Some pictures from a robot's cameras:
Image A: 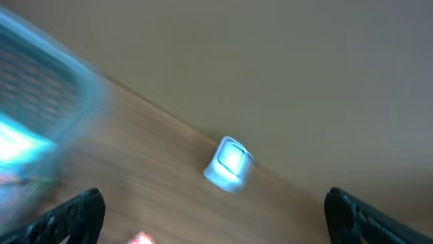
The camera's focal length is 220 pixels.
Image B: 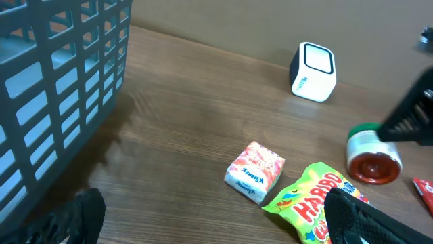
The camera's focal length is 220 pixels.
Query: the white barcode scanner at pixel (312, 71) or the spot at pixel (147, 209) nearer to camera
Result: the spot at pixel (147, 209)
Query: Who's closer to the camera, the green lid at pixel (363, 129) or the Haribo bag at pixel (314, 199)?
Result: the Haribo bag
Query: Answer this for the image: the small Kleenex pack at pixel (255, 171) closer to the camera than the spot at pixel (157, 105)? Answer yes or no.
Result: yes
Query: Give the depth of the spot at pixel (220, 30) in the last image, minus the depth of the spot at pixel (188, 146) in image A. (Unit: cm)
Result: -12.1 cm
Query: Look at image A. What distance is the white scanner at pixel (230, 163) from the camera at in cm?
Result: about 65.4 cm
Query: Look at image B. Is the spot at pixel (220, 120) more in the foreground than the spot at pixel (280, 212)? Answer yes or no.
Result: no
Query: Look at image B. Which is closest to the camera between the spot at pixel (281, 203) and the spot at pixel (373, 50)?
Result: the spot at pixel (281, 203)
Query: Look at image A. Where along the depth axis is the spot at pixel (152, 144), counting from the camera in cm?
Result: about 62.8 cm
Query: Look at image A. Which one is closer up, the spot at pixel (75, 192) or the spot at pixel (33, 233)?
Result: the spot at pixel (33, 233)
